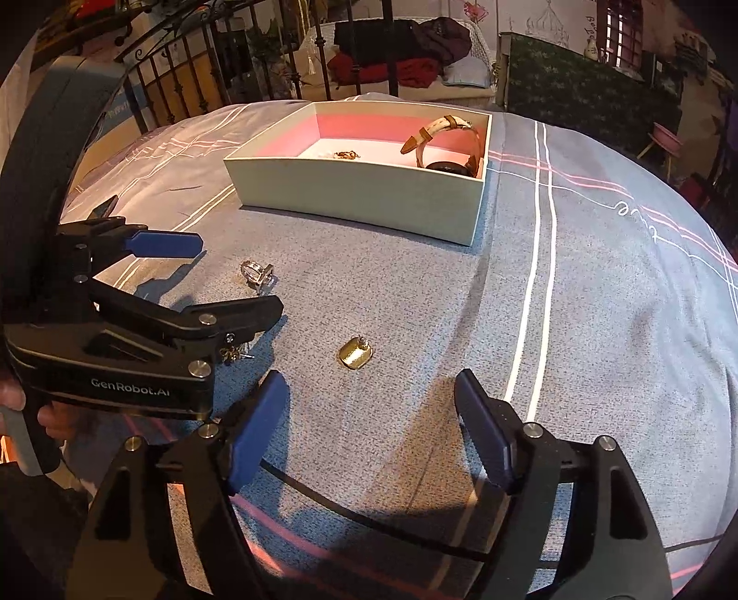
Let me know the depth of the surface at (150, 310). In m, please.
Looks like 0.080 m.

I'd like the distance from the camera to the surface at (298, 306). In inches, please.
I'd estimate 6.0 in.

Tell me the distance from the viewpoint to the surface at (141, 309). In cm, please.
Looks like 7.8 cm.

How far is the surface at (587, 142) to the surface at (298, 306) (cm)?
Looks like 45.1 cm.

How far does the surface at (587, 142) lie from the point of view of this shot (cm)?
Depth: 27.7 cm.

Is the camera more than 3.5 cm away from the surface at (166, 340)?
yes

